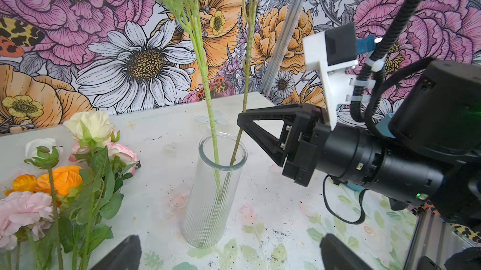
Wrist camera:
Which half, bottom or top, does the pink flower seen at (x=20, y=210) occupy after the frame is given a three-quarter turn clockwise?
bottom
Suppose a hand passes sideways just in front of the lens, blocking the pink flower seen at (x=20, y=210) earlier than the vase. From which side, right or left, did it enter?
left
